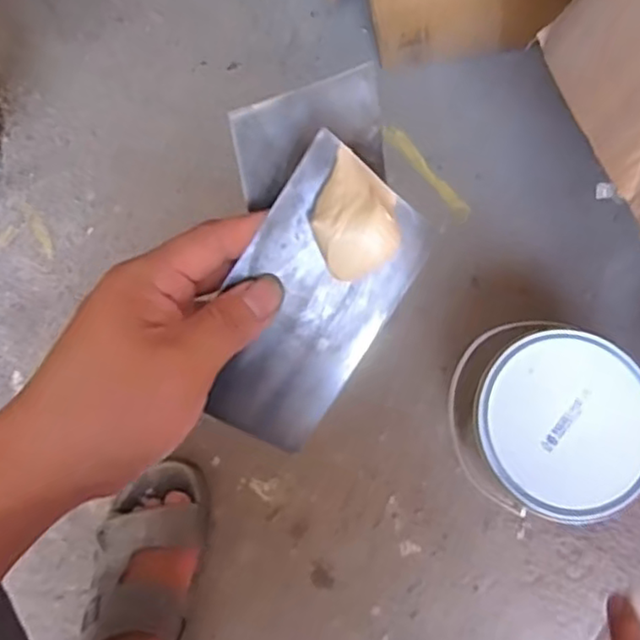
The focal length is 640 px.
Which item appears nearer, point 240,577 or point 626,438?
point 626,438

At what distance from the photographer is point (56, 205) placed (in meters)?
0.866

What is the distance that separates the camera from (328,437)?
72.9 centimetres

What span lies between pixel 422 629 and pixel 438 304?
328 millimetres

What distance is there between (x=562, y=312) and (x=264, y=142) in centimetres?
52.6

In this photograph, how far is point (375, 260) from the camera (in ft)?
0.907

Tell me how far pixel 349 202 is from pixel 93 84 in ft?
2.556

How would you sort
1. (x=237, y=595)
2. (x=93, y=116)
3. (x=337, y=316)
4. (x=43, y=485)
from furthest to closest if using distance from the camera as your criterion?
1. (x=93, y=116)
2. (x=237, y=595)
3. (x=337, y=316)
4. (x=43, y=485)

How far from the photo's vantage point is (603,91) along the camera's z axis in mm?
479

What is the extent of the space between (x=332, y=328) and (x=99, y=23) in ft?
2.739

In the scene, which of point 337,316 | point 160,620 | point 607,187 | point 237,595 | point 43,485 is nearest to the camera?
point 43,485

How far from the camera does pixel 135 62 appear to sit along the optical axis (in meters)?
0.905

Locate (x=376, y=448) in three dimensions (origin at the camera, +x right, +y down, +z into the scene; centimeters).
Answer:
(6.4, 13.5, 72.1)

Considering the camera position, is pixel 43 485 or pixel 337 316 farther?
pixel 337 316

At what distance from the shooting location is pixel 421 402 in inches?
28.32

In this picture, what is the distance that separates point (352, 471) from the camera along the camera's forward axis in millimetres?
721

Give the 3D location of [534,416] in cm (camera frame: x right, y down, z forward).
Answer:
(18.4, 8.0, 54.7)

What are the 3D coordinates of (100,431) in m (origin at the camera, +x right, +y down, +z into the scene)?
(-0.077, 0.038, 0.251)

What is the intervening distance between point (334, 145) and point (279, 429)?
0.138m

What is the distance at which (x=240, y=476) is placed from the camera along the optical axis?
0.749 metres

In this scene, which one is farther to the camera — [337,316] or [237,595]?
[237,595]

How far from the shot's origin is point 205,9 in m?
0.898

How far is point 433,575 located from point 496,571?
0.065 meters
